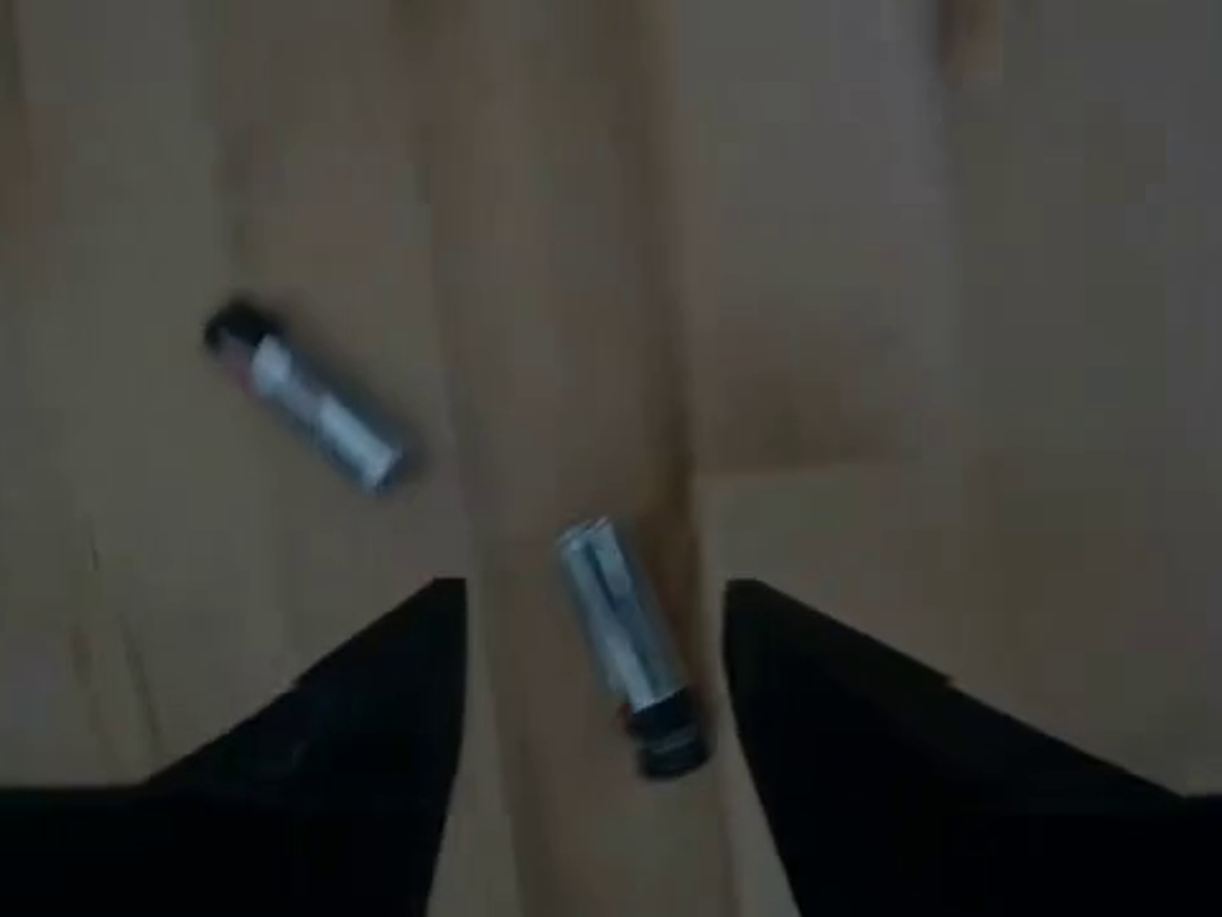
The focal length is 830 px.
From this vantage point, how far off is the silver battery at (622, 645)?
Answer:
About 5.6 in
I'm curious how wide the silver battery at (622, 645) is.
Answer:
About 0.6 in
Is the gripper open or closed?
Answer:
It's open
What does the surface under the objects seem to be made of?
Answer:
Wood
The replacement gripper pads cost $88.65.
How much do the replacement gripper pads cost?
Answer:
The replacement gripper pads cost $88.65.
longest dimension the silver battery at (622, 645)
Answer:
About 1.9 in
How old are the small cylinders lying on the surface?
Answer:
I can't tell their age from the photo.
